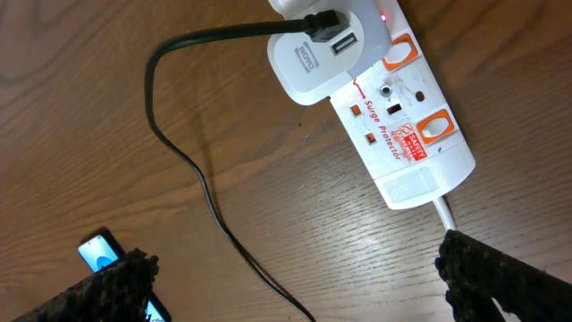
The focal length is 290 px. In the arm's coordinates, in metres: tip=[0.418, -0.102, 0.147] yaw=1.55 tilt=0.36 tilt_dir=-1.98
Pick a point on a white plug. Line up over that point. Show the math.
White plug: pixel (323, 55)
Spot straight below the gripper: (347, 148)
Gap right in the image: about -0.010 m
Gap up in the image: about 0.070 m
Image right, in the arm's axes = (cos(yaw), sin(yaw)) = (cos(1.55), sin(1.55)) = (0.021, 1.000)
Image up, in the arm's axes = (-sin(yaw), cos(yaw)) = (-1.000, 0.021)
Move = gap right * image right + gap up * image up = -0.010 * (0.021, 1.000) + 0.070 * (-1.000, 0.021) = (-0.070, -0.009) m
New position = tip + move = (0.418, -0.102) + (-0.070, -0.009) = (0.348, -0.111) m
Length of the move = sqrt((-0.070)^2 + (-0.009)^2) = 0.071 m
Lined up already (within 0.02 m)? 0.071 >= 0.02, so no
